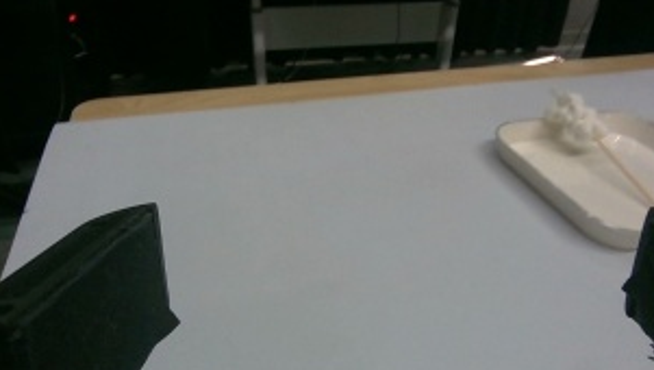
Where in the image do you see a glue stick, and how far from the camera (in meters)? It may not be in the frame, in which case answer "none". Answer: none
nearer the camera? the spot at pixel (x=526, y=366) or the tray
Tell me briefly. It may not be in the frame, in which case answer "none". Answer: Closer: the spot at pixel (x=526, y=366)
